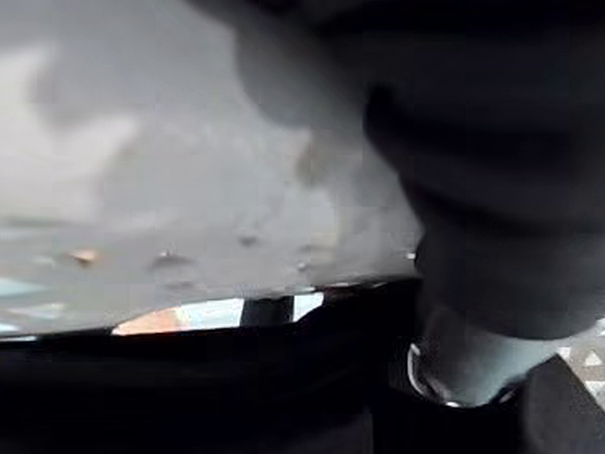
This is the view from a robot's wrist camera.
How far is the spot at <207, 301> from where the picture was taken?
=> About 4.0 inches.
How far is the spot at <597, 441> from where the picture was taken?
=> About 5.1 inches.
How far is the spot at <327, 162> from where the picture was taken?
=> About 2.9 inches.
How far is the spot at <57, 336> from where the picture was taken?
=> About 4.0 inches.
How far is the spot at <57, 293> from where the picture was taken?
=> About 3.2 inches.
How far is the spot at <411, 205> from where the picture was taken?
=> About 3.1 inches.
